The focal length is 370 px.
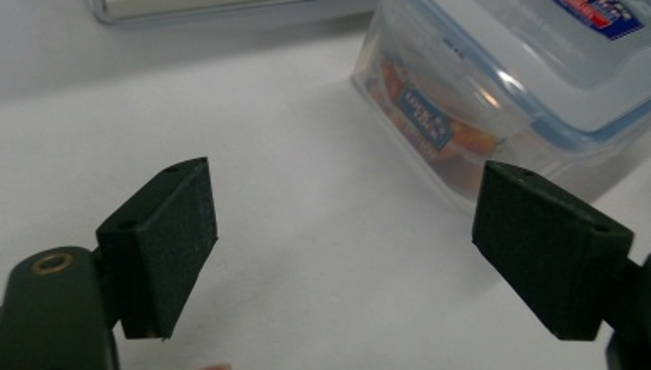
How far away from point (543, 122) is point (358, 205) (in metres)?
0.081

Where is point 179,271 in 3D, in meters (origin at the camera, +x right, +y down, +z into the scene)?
(-0.032, 0.019, 0.080)

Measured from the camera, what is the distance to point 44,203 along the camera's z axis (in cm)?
13.4

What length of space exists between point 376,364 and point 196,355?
64 millimetres

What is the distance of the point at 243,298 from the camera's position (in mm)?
135

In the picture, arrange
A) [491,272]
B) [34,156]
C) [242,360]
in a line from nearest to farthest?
1. [242,360]
2. [34,156]
3. [491,272]

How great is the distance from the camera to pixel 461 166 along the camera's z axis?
17.4 cm

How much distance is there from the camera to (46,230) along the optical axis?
12.9 centimetres

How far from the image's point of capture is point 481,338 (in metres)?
0.151

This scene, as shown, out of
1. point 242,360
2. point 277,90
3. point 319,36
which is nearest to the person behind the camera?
point 242,360

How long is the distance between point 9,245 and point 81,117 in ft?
0.201

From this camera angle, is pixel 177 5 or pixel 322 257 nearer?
pixel 322 257

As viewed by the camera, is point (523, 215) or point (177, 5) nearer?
point (523, 215)

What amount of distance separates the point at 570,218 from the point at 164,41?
0.202 metres

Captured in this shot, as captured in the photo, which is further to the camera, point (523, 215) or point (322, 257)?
point (322, 257)

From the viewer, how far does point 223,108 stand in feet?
0.598

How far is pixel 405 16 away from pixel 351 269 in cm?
11.2

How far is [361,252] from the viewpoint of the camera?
0.159m

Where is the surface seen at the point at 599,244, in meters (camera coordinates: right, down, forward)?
(0.051, 0.011, 0.068)

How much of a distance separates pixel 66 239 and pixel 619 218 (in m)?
0.280

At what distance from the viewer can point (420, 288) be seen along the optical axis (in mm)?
157

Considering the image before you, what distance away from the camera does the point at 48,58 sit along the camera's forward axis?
0.171 m

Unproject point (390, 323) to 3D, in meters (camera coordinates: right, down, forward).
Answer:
(0.026, 0.055, 0.144)
